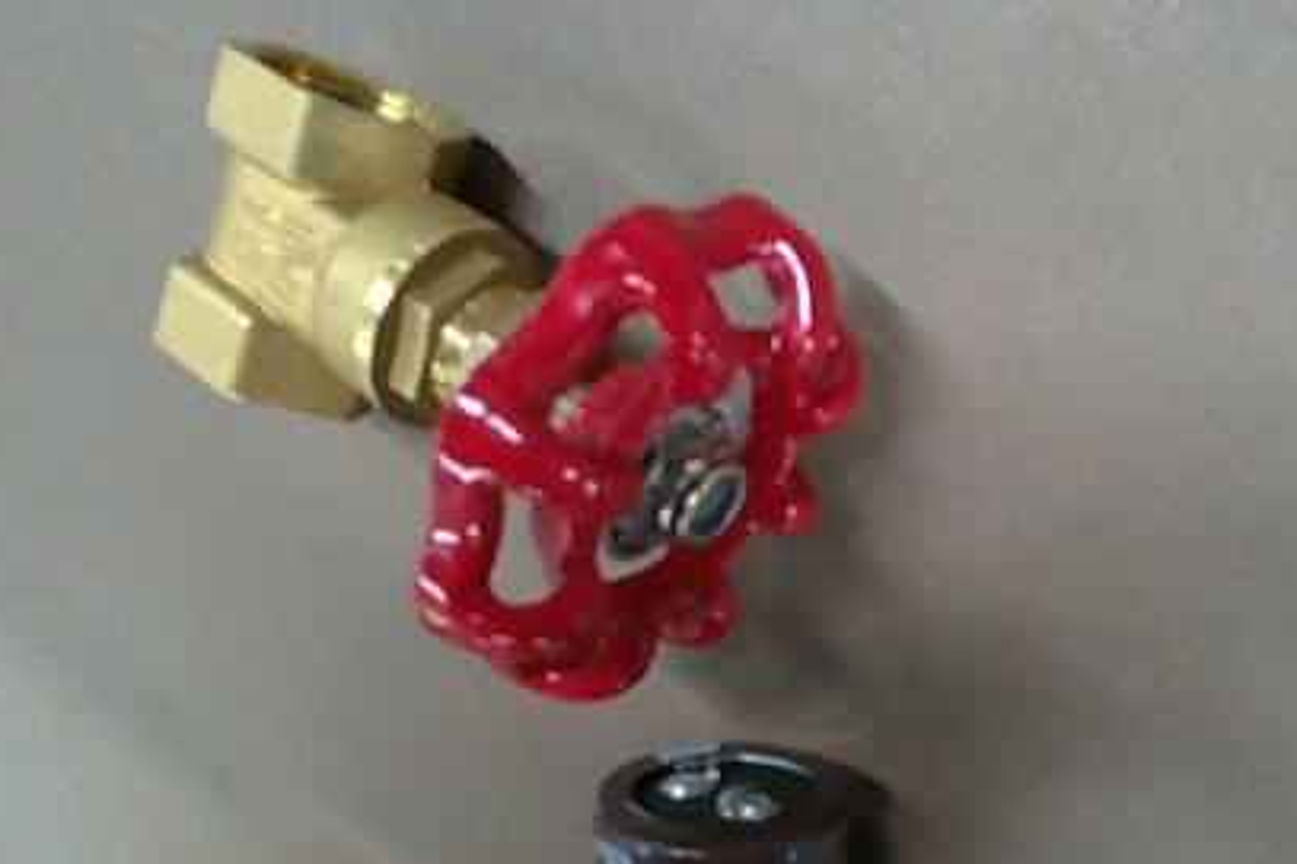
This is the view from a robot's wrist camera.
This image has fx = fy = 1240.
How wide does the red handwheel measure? 4.6 cm, roughly.
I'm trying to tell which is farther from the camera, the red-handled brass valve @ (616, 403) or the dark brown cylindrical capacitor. The dark brown cylindrical capacitor is farther.
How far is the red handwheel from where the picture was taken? I'd estimate 10.9 cm.
